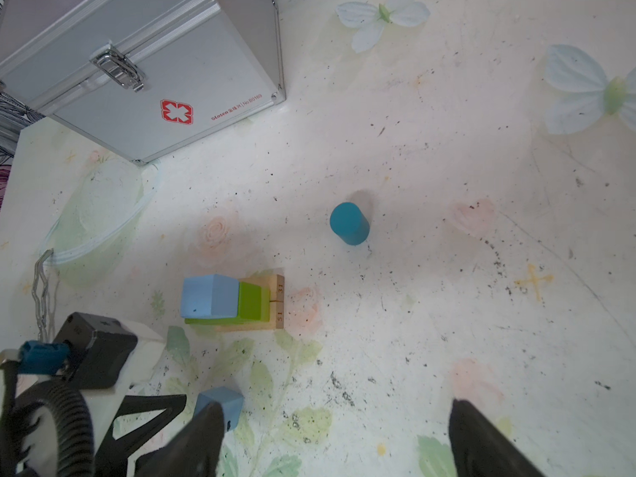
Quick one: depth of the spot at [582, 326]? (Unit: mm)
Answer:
186
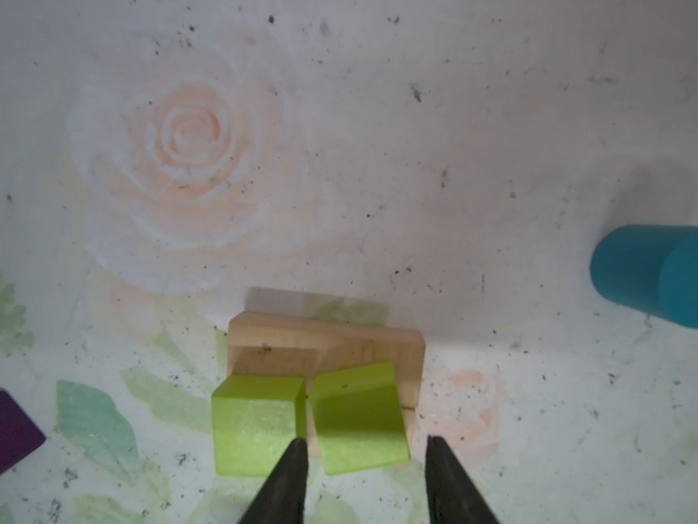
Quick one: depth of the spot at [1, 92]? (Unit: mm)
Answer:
131
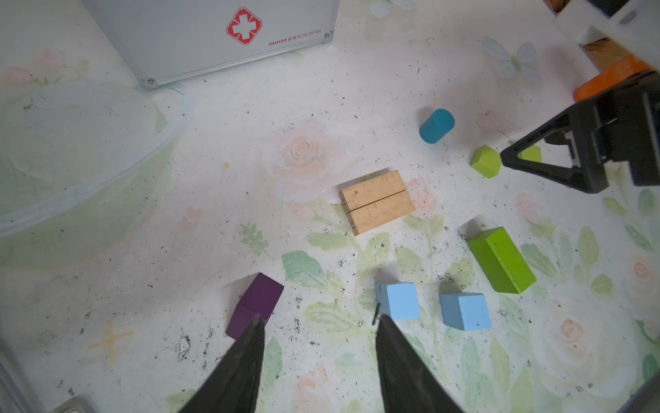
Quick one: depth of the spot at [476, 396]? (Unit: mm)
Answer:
232
